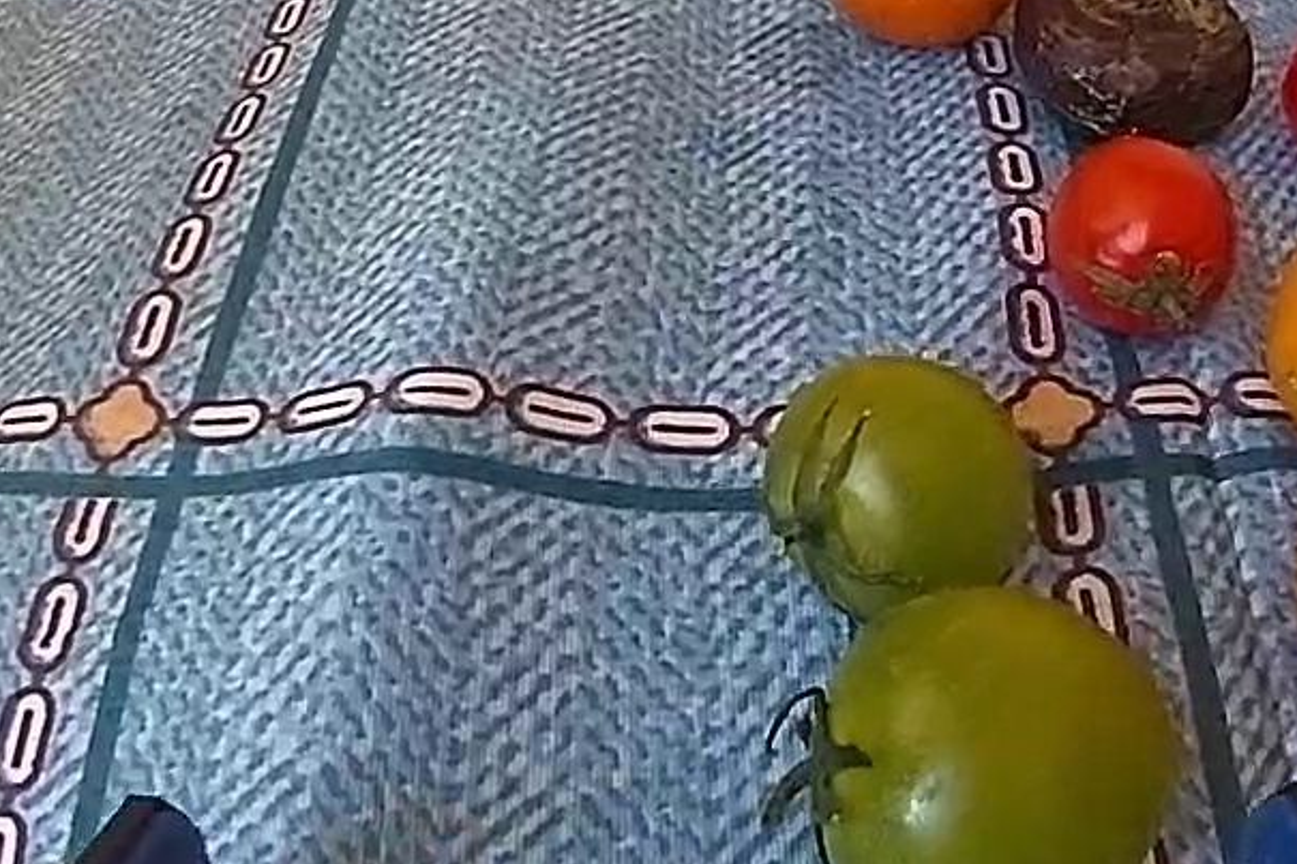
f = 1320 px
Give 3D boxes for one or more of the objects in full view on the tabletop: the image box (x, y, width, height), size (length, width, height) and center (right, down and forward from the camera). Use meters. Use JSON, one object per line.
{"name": "red tomato", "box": [1046, 135, 191, 202], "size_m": [0.024, 0.022, 0.019], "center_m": [0.065, -0.024, 0.167]}

